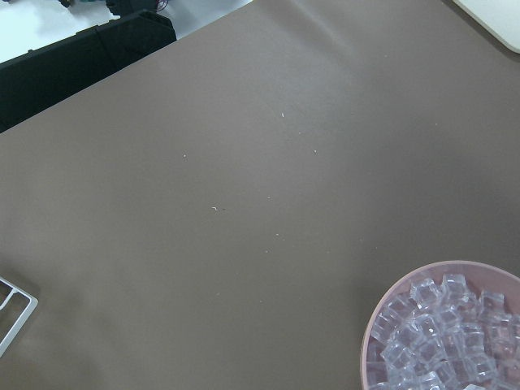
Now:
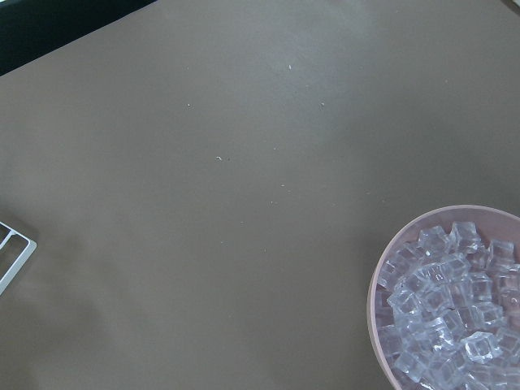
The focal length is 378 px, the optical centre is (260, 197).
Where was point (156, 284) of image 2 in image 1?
[154, 339]
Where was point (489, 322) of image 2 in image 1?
[483, 373]
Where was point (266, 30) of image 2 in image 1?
[259, 78]
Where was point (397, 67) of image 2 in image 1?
[387, 111]
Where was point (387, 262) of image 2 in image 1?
[380, 315]
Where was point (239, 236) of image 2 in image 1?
[235, 288]
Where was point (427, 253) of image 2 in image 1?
[419, 306]
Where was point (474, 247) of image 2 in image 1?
[465, 299]
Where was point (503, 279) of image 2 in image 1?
[495, 330]
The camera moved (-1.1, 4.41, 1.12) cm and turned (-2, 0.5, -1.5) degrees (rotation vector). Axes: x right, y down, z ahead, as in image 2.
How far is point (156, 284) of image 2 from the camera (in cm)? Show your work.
In image 1: (154, 339)
Lens distortion: small
Without the rotation = (154, 339) rotated by (2, -0.5, 1.5) degrees = (148, 322)
Disparity in y = 322 - 284 = 38 px
Pixels from centre = 322 - 197 = 125 px
Depth = (focal length · move down - pixels from centre · move ahead) / disparity = (378 · 4.41 - 125 · 1.12) / 38 = (1666.98 - 140) / 38 = 1526.98 / 38 = 40.2 cm
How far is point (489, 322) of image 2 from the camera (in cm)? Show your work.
In image 1: (483, 373)
Lens distortion: small
Without the rotation = (483, 373) rotated by (2, -0.5, 1.5) degrees = (471, 362)
Disparity in y = 362 - 322 = 40 px
Pixels from centre = 362 - 197 = 165 px
Depth = (focal length · move down - pixels from centre · move ahead) / disparity = (378 · 4.41 - 165 · 1.12) / 40 = (1666.98 - 184.8) / 40 = 1482.18 / 40 = 37.1 cm
